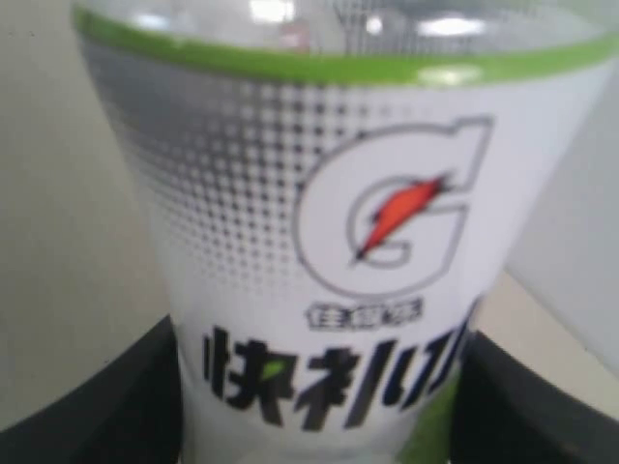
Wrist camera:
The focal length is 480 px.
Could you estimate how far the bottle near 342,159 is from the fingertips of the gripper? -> Around 78 millimetres.
